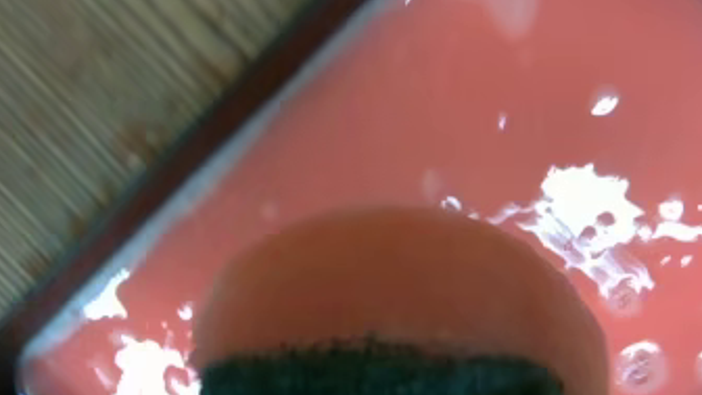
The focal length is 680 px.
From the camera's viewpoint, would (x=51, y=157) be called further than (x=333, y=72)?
Yes

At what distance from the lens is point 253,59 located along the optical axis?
0.22 meters

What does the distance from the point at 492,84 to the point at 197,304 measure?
118mm

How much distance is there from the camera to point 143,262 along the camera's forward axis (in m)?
0.23

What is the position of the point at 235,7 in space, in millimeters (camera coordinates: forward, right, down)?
(215, -35, -59)

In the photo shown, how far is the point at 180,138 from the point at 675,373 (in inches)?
6.94

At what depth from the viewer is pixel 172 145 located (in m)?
0.23

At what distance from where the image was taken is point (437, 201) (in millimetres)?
209

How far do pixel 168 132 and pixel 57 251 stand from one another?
0.06 metres

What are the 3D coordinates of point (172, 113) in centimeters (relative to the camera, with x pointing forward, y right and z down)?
(22.5, -5.7, -2.7)

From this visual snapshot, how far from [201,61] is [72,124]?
0.160ft

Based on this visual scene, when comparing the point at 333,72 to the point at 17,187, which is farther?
the point at 17,187

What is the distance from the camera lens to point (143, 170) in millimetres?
229

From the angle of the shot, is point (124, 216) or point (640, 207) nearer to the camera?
point (640, 207)

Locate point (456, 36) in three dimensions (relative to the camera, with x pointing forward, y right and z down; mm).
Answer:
(198, 31, -47)

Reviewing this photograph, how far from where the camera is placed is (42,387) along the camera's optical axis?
24.1cm

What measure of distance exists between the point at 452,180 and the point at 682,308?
0.272 feet

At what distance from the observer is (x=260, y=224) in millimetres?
219

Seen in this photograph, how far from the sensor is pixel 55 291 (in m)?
0.23

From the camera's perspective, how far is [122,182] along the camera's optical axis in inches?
9.12

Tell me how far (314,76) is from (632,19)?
0.09 m
